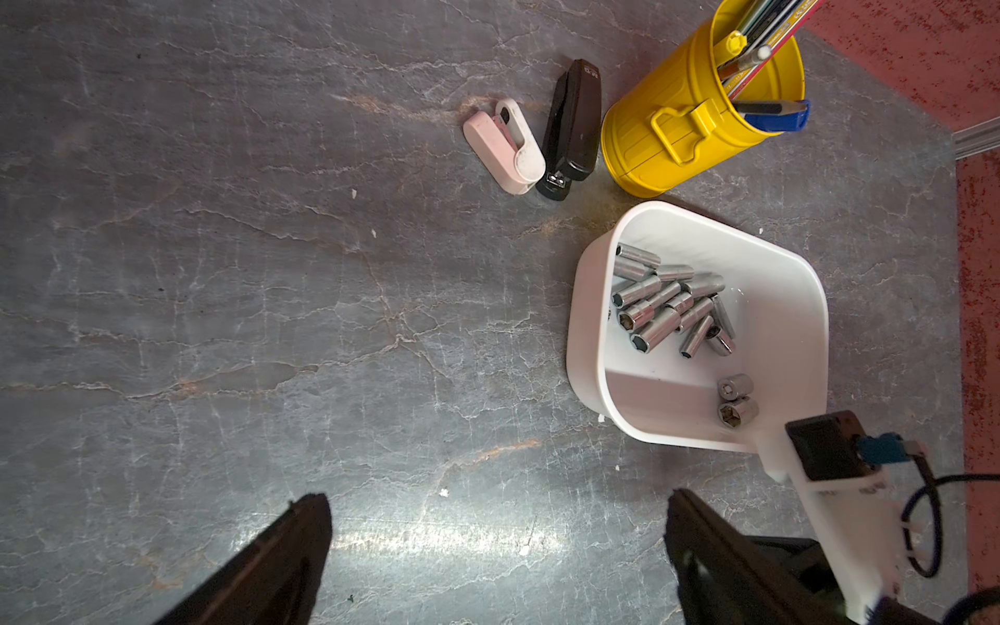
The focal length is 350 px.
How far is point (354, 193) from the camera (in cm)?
25.2
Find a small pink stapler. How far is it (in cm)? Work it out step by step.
Location: (498, 135)
Endpoints: (483, 162), (532, 135)
Size in the image = √((532 - 483)² + (162 - 135)²) = 56 px
Physical size ≈ 4.3 cm
Depth = focal length × physical size / size in the image = 350 × 4.3 / 56 = 26.9 cm
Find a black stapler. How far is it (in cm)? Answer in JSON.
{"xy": [574, 115], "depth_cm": 27.2}
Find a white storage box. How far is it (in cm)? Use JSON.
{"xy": [654, 391], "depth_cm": 32.3}
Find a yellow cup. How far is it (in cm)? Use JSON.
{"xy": [675, 128], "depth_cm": 26.2}
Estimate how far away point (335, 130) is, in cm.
25.0
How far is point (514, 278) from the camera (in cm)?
28.9
